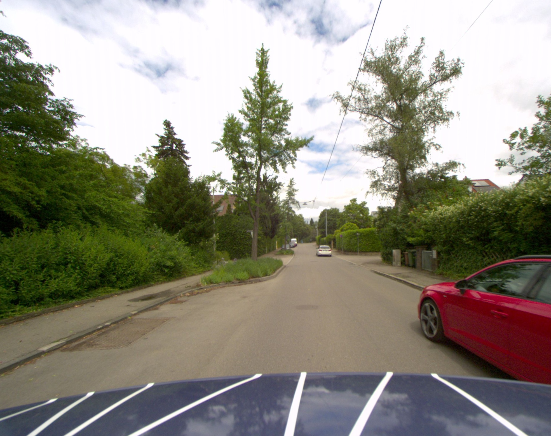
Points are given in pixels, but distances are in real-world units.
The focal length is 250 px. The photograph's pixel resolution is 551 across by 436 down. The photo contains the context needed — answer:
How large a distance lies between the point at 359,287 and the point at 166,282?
318 inches

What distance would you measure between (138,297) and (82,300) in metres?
1.44

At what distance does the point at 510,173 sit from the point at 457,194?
450 cm

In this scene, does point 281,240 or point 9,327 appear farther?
point 281,240

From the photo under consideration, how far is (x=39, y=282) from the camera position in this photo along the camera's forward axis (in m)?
6.63

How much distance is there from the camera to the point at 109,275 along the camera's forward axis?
28.6 feet

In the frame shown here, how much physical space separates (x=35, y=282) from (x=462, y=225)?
13139 millimetres

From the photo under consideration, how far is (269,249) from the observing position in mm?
42935

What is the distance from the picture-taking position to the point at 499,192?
762 centimetres

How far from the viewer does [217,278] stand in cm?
1042

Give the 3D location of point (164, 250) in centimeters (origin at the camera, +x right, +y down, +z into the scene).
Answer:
(-467, 146, 1146)

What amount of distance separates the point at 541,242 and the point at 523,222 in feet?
3.50

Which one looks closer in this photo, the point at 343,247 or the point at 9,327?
the point at 9,327

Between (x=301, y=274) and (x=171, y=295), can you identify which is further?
(x=301, y=274)

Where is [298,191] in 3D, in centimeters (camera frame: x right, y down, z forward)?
(381, -393, 3999)

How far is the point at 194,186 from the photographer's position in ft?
55.2

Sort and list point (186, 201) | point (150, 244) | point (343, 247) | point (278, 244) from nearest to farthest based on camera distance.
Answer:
1. point (150, 244)
2. point (186, 201)
3. point (343, 247)
4. point (278, 244)

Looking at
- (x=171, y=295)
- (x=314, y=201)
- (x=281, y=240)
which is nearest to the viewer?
(x=171, y=295)

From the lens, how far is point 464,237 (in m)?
9.12

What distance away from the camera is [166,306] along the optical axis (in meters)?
7.39

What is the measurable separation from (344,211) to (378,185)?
130 feet

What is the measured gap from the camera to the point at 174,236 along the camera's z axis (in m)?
15.2

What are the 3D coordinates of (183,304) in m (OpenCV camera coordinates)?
(-2.64, 2.56, 7.62)
